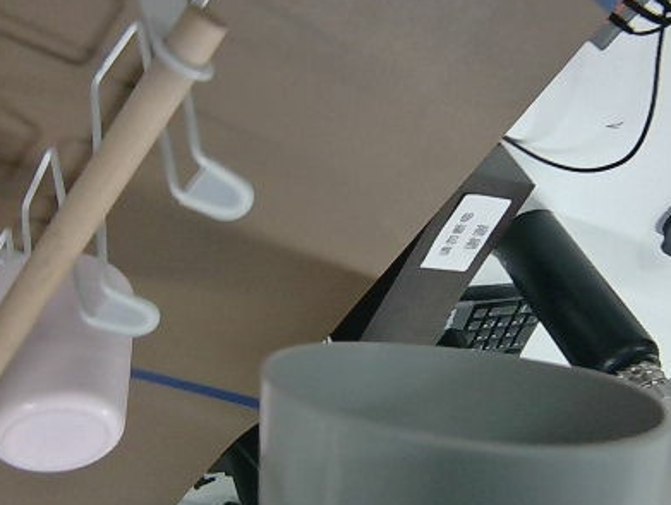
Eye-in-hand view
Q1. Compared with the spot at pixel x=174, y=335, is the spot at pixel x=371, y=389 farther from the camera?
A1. no

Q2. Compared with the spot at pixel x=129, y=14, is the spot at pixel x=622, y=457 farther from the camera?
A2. no

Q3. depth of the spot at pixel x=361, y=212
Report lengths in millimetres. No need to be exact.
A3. 547

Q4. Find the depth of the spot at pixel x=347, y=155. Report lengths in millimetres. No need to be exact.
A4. 510

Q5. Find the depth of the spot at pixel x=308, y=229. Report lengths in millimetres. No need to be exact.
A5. 542

